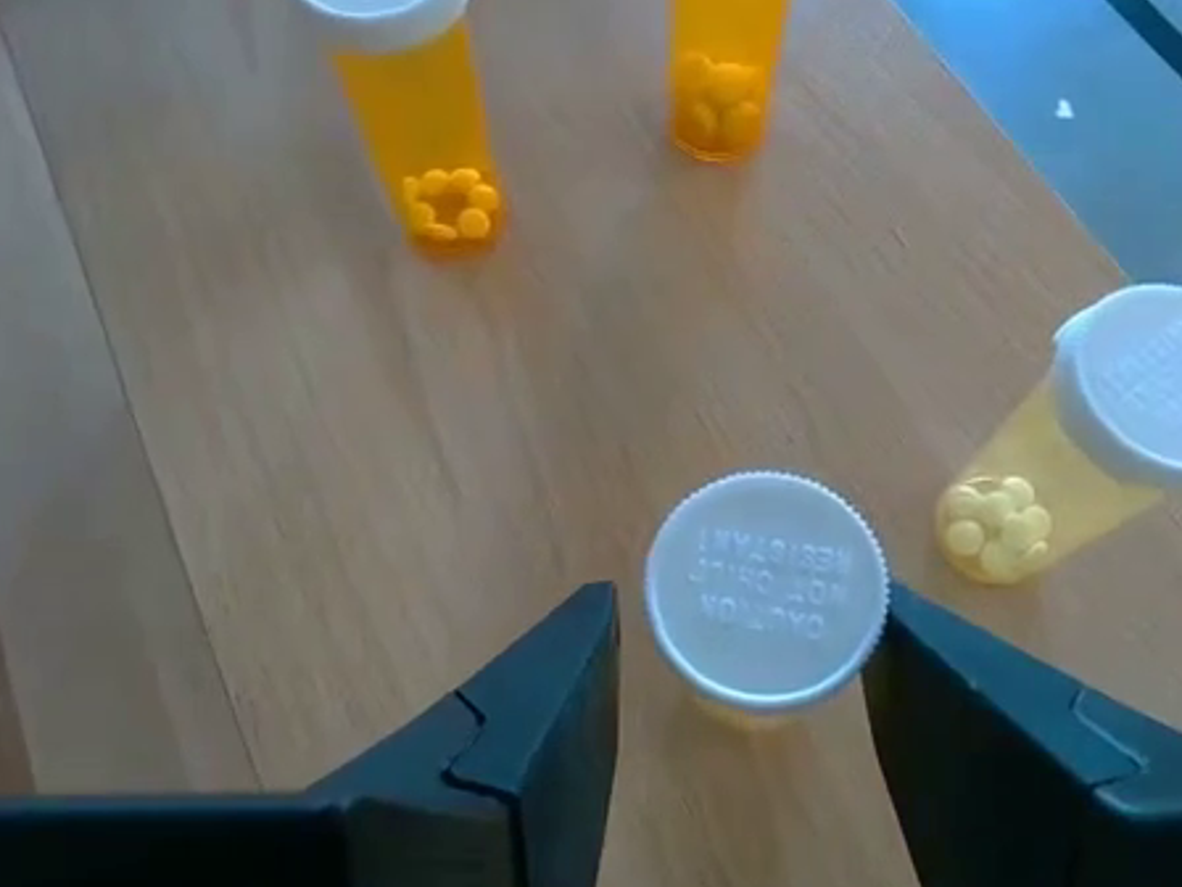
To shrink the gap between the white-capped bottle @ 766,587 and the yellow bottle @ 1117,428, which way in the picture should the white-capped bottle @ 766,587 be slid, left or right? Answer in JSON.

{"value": "right"}

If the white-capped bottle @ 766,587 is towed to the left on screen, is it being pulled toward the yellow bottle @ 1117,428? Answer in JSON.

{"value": "no"}

